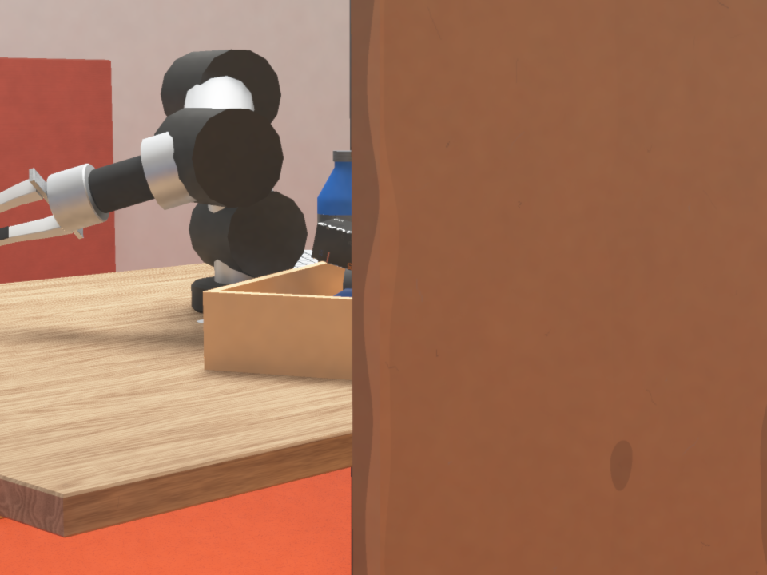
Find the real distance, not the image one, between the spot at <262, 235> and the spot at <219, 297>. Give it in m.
0.37
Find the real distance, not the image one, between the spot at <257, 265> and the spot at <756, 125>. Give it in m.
0.89
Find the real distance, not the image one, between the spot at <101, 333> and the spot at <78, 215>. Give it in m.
0.13
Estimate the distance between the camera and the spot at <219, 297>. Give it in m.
1.44
